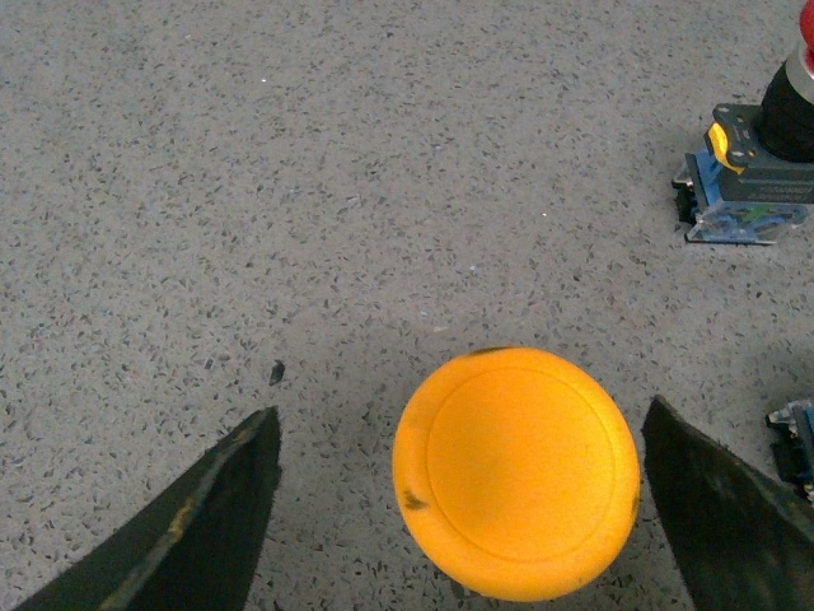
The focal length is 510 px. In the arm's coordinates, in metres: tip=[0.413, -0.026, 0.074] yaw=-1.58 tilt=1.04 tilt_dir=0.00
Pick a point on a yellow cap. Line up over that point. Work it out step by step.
Yellow cap: at (514, 475)
Where the gripper would land: (451, 419)
Offset right in the image ≈ 0.007 m
Offset up in the image ≈ -0.015 m
Image right, in the arm's axes = (cos(yaw), sin(yaw)) = (cos(-1.58), sin(-1.58)) = (-0.009, -1.000)
Image up, in the arm's axes = (-sin(yaw), cos(yaw)) = (1.000, -0.009)
Move = offset right · image right + offset up · image up = 0.007 · (-0.009, -1.000) + (-0.015) · (1.000, -0.009) = (-0.015, -0.007) m
Target = tip + move = (0.413, -0.026) + (-0.015, -0.007) = (0.398, -0.033) m
Distance to move = √((-0.015)² + (-0.007)²) = 0.017 m
Lined up before the move (within 0.02 m)? 0.017 < 0.02, so yes
